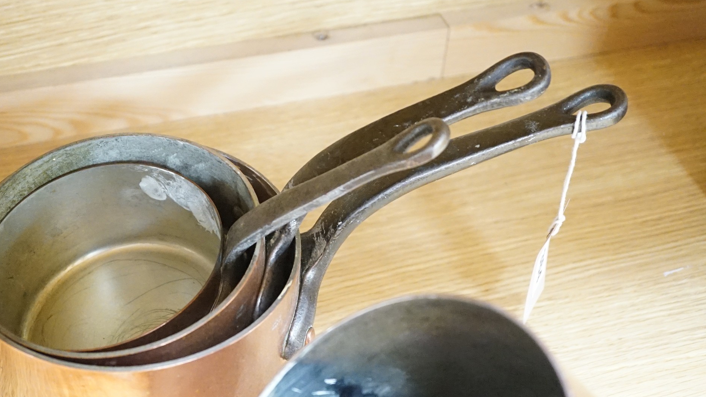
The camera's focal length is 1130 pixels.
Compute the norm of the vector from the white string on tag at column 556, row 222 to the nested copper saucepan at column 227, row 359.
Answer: Estimated: 0.17 metres.
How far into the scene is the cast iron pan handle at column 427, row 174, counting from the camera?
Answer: 0.51 metres or so.
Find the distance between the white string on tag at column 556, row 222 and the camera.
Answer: Its depth is about 0.54 metres.
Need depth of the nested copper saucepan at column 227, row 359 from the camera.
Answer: Maybe 0.48 metres.
